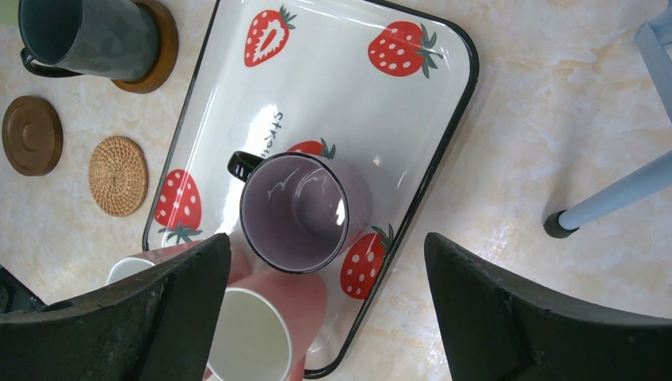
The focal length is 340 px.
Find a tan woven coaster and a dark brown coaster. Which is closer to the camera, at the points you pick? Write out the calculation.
Tan woven coaster: pixel (117, 167), depth ≈ 42.0 cm
Dark brown coaster: pixel (31, 122), depth ≈ 46.3 cm
Comparison: 42.0 < 46.3
Answer: tan woven coaster
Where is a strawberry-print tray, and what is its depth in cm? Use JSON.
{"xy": [334, 78], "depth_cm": 32.2}
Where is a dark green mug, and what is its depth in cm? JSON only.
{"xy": [85, 36], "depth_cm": 30.6}
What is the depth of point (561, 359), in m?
0.061
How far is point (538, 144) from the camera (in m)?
0.274
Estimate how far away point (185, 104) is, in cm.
36.7
